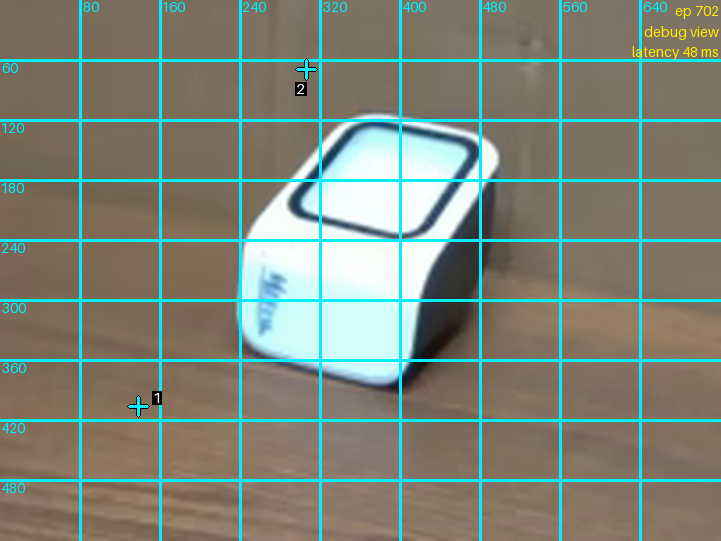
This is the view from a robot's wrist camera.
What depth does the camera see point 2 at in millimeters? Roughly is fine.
~670 millimetres
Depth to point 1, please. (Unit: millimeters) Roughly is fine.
~510 millimetres
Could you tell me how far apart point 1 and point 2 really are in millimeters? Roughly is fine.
~243 millimetres
